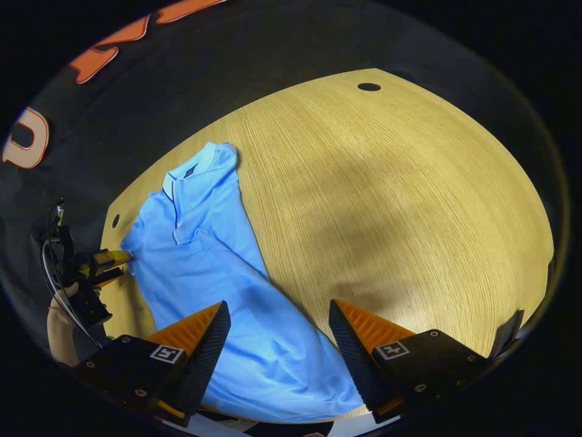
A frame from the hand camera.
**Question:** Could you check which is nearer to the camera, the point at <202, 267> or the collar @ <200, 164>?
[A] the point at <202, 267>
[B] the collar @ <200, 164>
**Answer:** [A] the point at <202, 267>

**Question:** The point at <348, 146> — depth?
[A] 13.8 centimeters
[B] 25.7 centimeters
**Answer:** [B] 25.7 centimeters

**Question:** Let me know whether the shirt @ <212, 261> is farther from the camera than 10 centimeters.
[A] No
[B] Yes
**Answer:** [B] Yes

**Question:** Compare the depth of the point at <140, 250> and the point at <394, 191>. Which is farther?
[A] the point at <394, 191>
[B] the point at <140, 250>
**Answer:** [B] the point at <140, 250>

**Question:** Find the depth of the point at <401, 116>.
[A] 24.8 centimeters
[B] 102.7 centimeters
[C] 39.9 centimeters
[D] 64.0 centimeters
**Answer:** [A] 24.8 centimeters

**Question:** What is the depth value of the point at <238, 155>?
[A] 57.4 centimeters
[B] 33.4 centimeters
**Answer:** [B] 33.4 centimeters

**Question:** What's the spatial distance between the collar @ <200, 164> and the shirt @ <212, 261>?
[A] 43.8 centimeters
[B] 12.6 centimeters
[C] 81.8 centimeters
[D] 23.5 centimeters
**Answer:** [D] 23.5 centimeters

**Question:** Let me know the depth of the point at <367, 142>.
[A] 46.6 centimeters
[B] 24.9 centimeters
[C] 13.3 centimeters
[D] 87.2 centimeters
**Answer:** [B] 24.9 centimeters

